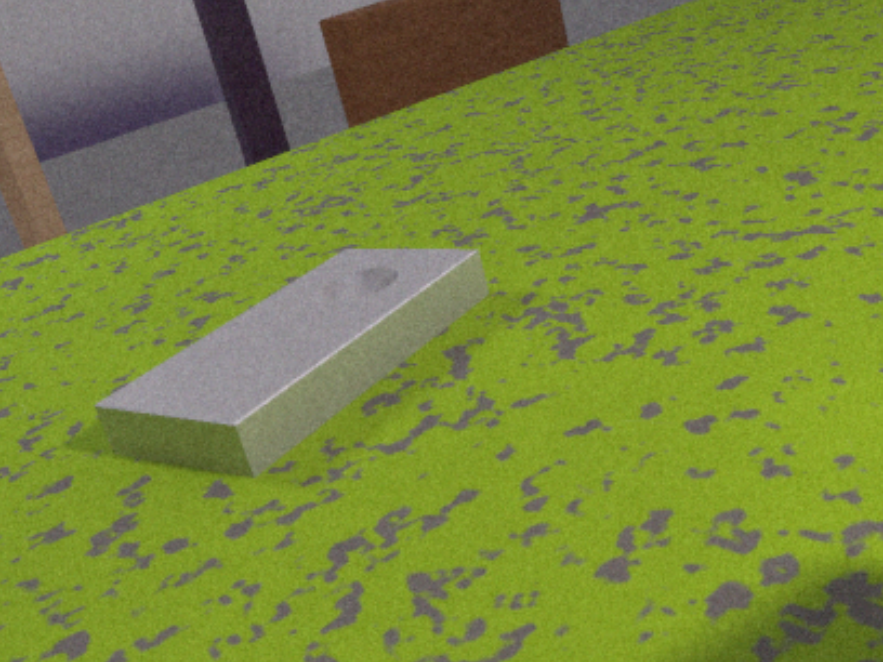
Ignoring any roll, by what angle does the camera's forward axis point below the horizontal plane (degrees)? 22
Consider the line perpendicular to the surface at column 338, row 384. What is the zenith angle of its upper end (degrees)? 90
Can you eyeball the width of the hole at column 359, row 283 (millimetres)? 22
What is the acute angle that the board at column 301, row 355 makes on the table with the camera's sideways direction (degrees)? 54
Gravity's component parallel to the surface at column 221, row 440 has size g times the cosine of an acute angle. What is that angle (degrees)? 0
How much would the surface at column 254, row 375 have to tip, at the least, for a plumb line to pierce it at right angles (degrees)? 0
